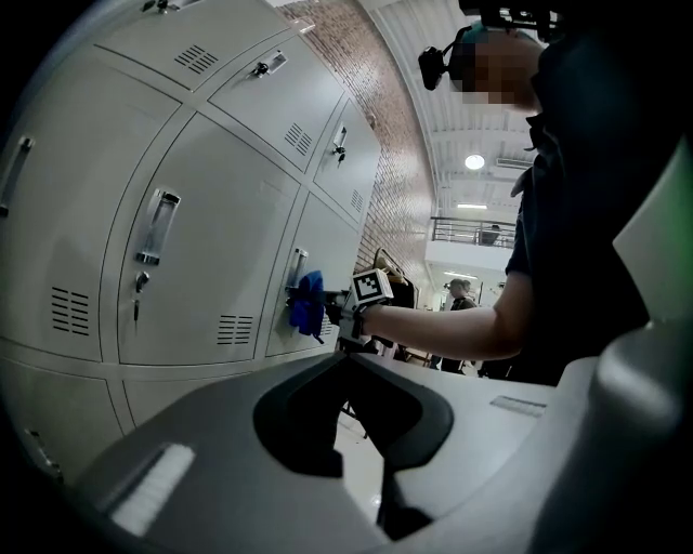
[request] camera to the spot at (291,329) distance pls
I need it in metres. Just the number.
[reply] 0.397
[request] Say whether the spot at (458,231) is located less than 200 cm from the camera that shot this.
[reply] nope
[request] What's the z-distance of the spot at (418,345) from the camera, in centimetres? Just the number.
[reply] 30.6
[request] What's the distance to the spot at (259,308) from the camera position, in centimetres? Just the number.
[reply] 31.5
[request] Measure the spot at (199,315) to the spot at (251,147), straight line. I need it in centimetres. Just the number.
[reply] 32.0
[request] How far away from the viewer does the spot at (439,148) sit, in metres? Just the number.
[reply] 3.479
